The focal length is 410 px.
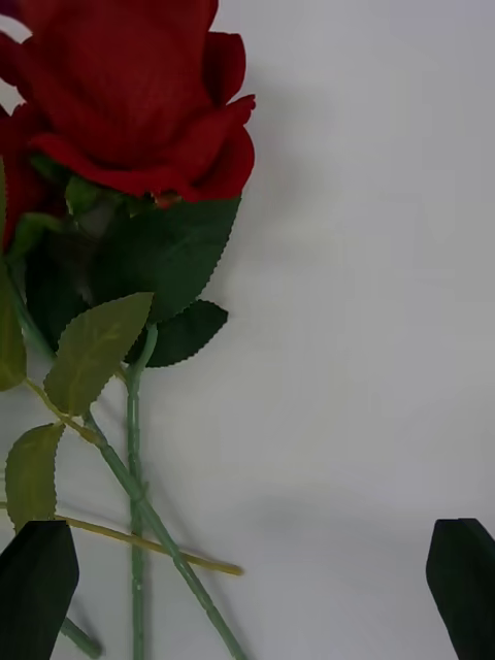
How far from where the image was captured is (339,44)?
0.160 m

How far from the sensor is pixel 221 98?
5.37 inches

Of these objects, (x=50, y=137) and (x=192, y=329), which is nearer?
(x=50, y=137)

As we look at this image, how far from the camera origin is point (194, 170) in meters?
0.136

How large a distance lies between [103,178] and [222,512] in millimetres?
157

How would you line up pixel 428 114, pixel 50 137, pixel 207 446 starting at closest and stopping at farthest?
pixel 50 137
pixel 428 114
pixel 207 446

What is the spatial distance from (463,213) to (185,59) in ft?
0.394

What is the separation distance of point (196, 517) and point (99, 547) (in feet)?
0.184

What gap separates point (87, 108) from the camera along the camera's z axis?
0.393ft

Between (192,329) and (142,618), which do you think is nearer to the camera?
(192,329)

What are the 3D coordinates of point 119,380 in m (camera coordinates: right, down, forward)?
(-0.059, 0.023, 0.194)

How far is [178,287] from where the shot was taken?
6.45 inches

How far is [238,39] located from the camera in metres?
0.130

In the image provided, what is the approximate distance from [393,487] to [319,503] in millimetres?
35

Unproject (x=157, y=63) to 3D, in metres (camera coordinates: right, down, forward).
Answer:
(-0.024, -0.077, 0.116)

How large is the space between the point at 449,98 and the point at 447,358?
0.343ft

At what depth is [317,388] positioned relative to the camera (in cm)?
18.2

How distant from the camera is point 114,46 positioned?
111mm

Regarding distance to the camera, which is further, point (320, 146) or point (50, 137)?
point (320, 146)

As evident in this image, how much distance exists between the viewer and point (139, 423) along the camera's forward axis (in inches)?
7.68

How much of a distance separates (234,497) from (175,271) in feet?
0.365

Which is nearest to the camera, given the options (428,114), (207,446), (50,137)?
(50,137)

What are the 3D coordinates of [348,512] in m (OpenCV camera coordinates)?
(0.049, 0.084, 0.188)
